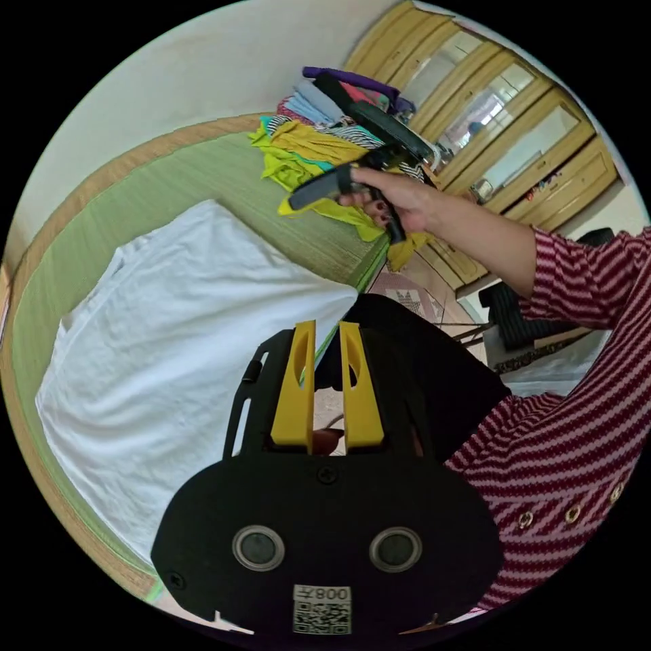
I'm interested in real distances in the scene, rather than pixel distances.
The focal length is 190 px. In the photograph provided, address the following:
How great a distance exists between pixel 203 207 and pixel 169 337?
1.126ft

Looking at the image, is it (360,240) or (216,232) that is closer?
(216,232)

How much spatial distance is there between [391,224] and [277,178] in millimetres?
389

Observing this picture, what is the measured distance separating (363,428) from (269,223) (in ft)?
1.62

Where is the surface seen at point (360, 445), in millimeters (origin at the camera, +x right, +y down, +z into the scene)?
(12, 41, 61)

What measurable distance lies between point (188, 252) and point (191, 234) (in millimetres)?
56

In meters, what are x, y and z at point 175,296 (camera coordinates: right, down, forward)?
(-0.279, -0.064, 0.278)

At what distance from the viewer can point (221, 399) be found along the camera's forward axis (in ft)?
0.83

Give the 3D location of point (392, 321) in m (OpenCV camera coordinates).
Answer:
(0.140, -0.022, 0.402)

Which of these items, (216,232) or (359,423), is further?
(216,232)

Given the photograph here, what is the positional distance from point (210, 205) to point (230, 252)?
0.18 meters

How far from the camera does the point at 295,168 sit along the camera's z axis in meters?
0.44

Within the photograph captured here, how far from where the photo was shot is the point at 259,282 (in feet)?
1.16

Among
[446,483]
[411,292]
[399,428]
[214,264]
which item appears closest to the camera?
[446,483]

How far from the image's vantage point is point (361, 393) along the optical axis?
0.08 meters

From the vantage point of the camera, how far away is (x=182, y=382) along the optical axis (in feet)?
0.79

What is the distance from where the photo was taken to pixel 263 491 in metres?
0.04

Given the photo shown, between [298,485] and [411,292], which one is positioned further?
[411,292]

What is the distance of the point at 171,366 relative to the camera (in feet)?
0.79

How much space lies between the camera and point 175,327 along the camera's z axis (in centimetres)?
26.4

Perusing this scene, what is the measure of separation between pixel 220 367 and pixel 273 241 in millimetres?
301

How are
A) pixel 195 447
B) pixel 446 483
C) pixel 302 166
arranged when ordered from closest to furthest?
1. pixel 446 483
2. pixel 195 447
3. pixel 302 166

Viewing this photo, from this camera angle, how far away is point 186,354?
0.845 feet
